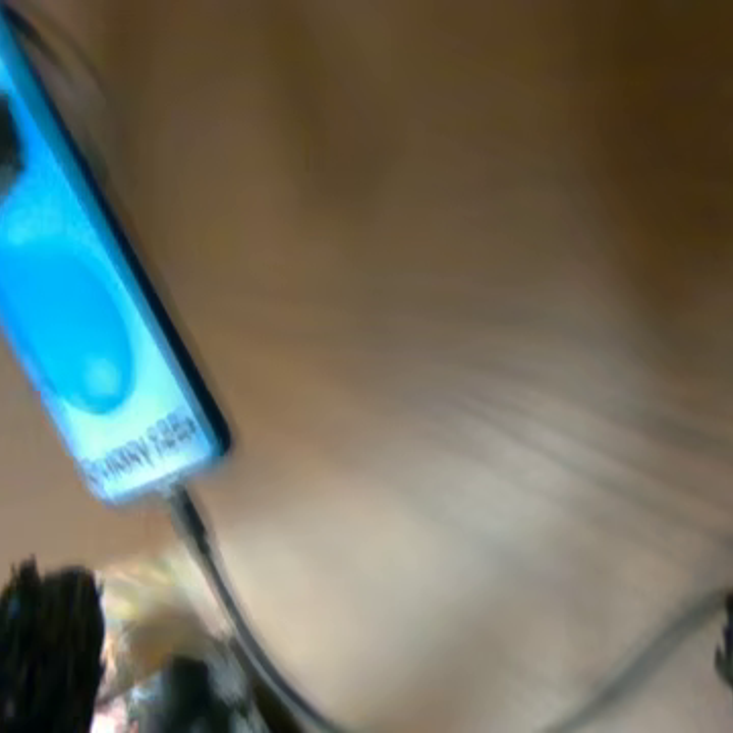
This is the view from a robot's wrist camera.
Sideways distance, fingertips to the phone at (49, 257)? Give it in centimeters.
Should be 10.3 centimeters to the left.
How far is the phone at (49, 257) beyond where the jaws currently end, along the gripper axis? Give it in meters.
Still 0.102 meters.
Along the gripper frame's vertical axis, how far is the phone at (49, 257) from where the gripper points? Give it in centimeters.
Shift 2.3 centimeters up.
